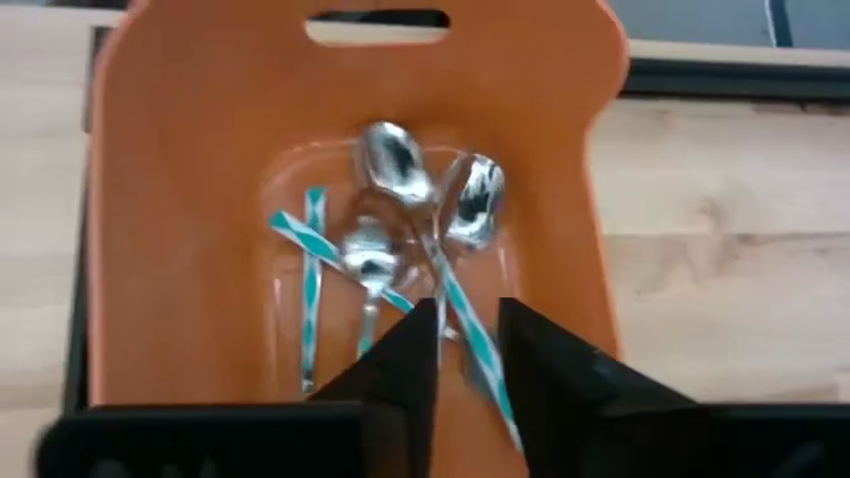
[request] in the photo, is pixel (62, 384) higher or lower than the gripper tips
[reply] lower
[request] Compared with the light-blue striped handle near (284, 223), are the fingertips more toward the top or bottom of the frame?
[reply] bottom
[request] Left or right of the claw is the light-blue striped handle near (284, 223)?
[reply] left
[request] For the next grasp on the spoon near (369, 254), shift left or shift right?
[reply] left
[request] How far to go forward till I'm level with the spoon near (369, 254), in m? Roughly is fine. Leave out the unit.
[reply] 0.12
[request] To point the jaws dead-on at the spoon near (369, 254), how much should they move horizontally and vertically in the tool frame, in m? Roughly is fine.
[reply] 0.04 to the left, then 0.03 down
